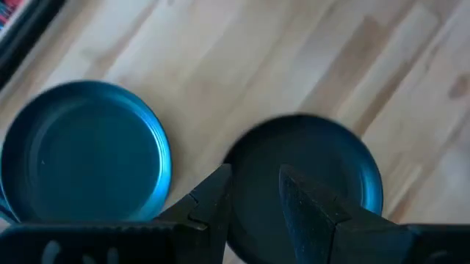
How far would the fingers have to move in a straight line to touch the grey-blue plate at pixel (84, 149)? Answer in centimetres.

From the end effector fingertips to the grey-blue plate at pixel (84, 149) it is 27.2 cm.

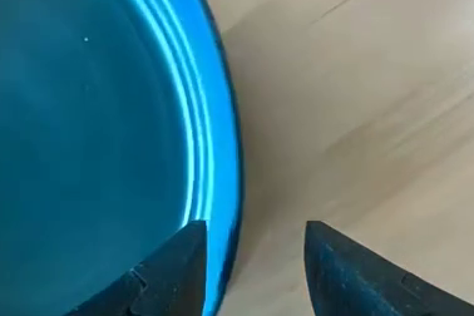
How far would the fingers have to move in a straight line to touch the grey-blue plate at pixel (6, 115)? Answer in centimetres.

From the end effector fingertips to the grey-blue plate at pixel (6, 115) it is 9.6 cm.

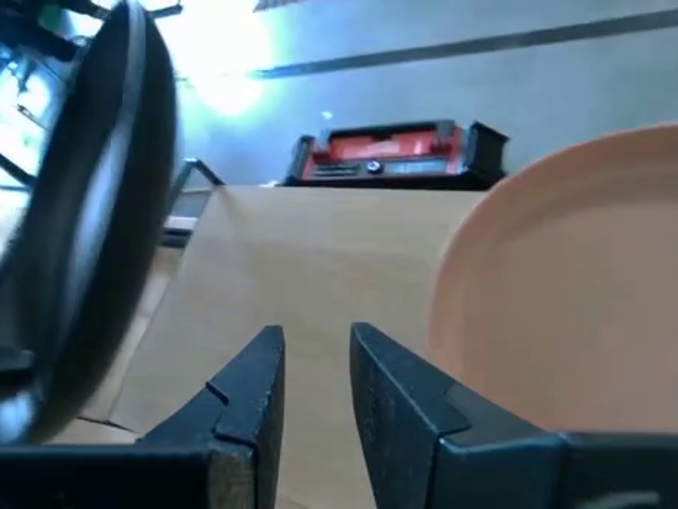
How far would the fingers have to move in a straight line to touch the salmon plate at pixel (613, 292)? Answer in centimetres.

From the end effector fingertips to the salmon plate at pixel (613, 292) it is 19.0 cm.

